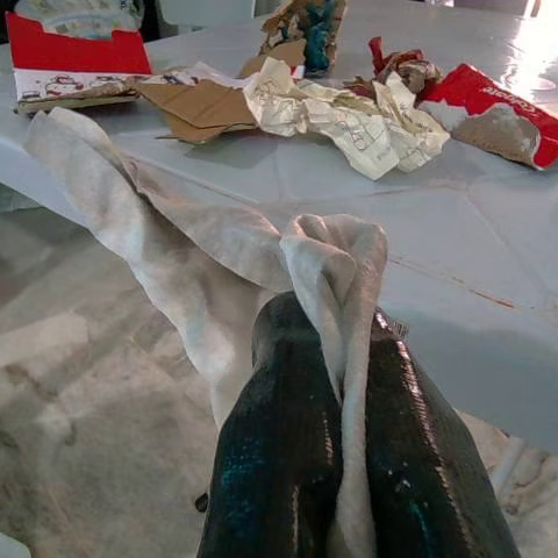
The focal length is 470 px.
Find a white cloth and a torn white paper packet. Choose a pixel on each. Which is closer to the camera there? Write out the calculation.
White cloth: at (209, 264), depth ≈ 12.8 cm
Torn white paper packet: at (379, 138), depth ≈ 27.1 cm
Depths: 12.8 < 27.1
Answer: white cloth
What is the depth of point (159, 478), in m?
0.88
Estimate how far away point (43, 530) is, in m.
0.81
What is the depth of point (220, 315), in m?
0.13
